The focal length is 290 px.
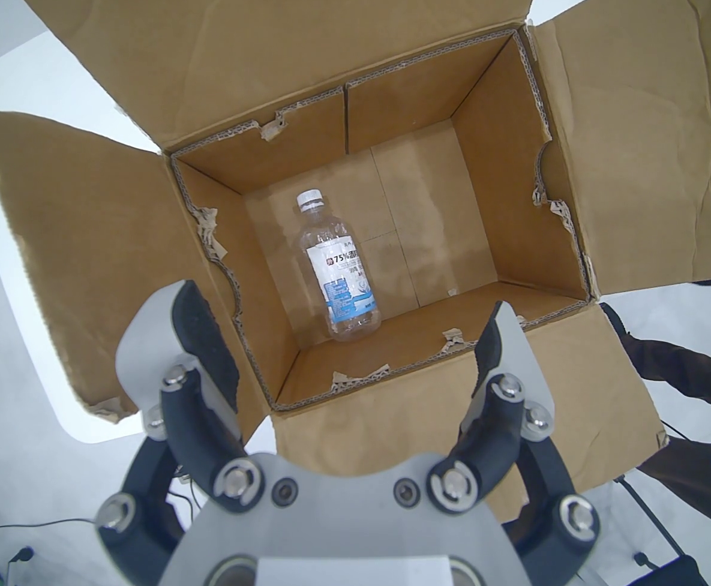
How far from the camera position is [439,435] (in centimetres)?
22.4

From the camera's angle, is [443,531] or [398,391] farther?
[398,391]

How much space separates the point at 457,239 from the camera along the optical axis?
1.255 ft

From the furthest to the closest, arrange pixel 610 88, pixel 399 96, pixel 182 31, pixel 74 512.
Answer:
1. pixel 74 512
2. pixel 399 96
3. pixel 610 88
4. pixel 182 31

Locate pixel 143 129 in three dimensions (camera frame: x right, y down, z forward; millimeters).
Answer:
(-154, -119, 193)

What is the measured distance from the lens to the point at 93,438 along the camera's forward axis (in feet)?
1.353

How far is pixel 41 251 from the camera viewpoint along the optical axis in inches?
4.46

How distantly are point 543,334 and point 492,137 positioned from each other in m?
0.207

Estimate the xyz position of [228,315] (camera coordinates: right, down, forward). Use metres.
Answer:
(-0.106, 0.019, 0.236)

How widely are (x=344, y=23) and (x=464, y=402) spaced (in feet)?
0.936

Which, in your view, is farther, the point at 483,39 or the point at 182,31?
the point at 483,39

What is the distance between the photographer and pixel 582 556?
0.197 feet

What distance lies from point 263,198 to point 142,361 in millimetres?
325

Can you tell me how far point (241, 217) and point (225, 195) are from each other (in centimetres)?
3.4

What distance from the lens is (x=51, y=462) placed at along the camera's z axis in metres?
1.029

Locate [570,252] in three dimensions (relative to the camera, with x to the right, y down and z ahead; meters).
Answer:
(0.185, -0.035, 0.244)

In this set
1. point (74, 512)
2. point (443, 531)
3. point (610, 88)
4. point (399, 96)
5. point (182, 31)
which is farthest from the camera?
point (74, 512)

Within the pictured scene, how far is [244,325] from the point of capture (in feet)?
0.813

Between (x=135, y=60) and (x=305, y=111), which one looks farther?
(x=305, y=111)

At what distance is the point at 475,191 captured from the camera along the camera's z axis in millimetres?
370

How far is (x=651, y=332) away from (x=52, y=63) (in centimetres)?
177.6

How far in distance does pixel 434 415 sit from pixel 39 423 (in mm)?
1592

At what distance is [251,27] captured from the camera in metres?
0.161
